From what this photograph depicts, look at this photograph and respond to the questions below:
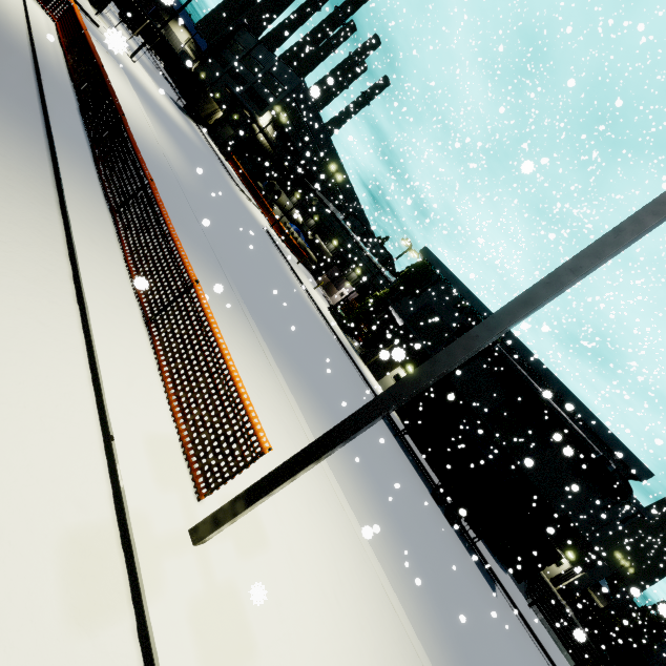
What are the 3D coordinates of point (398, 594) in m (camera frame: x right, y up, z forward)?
(1.47, -5.82, 7.50)

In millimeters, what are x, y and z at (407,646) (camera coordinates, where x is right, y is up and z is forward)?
(1291, -5463, 5854)

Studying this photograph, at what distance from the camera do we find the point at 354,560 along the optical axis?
6210 millimetres

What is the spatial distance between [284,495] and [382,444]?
1130 cm

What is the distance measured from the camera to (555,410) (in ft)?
72.6

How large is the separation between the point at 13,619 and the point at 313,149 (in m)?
61.0

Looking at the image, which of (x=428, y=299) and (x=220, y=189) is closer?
(x=220, y=189)

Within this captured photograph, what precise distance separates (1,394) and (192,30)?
102840mm

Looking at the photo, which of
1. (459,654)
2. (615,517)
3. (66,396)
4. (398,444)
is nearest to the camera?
(66,396)

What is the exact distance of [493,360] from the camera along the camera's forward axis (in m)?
25.7

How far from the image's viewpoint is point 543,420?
77.6 feet

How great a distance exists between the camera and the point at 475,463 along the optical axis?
18.1 metres

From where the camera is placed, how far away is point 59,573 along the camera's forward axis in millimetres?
2578

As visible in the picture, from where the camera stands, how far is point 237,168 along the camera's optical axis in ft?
151

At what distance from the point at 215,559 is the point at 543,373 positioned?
25.6 metres

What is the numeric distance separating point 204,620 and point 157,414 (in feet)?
7.43

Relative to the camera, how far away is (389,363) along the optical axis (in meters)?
29.1

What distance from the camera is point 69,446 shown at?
3.25 metres

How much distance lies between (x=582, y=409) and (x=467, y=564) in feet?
44.5

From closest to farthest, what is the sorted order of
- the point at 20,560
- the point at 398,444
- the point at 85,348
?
the point at 20,560
the point at 85,348
the point at 398,444

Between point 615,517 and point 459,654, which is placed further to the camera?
point 615,517

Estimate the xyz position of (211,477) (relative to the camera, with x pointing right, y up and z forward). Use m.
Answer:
(-1.46, -1.74, 4.04)
